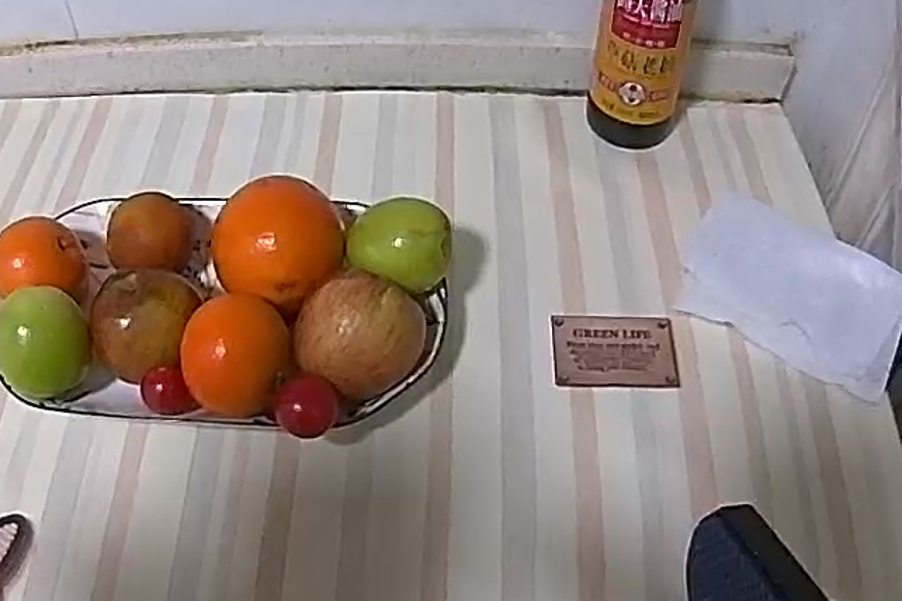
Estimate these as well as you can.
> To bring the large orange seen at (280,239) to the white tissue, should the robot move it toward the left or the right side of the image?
right
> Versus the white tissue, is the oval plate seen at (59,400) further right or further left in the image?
left
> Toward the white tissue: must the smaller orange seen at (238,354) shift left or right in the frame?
right
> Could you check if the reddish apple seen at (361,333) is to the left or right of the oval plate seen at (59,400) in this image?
right
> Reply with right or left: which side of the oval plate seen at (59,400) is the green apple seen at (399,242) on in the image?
right
